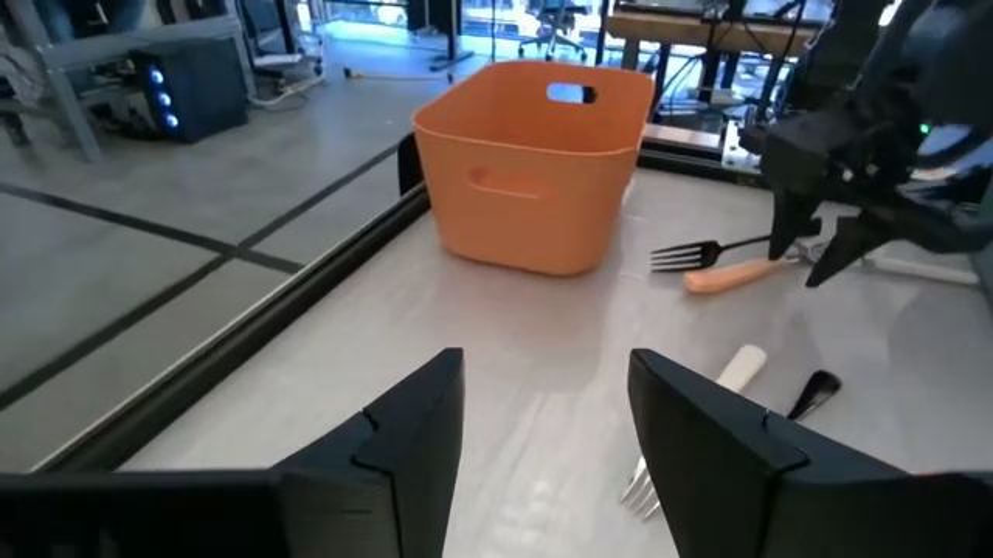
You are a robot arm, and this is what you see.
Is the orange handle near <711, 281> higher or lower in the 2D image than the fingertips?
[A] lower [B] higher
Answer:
B
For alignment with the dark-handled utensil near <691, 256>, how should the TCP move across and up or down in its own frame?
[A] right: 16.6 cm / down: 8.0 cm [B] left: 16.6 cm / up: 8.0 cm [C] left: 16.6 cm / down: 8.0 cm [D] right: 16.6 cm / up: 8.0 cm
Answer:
A
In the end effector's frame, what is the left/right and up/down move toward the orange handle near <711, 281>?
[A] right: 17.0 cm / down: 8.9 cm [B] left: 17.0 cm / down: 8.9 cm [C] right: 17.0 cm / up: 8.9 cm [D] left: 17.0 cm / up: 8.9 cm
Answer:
A
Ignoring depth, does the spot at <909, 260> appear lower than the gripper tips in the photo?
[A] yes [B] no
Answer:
B
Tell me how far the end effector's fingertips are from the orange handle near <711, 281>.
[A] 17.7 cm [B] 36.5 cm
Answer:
B
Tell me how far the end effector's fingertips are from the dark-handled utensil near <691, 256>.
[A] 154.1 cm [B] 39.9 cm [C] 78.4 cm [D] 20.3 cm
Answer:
B
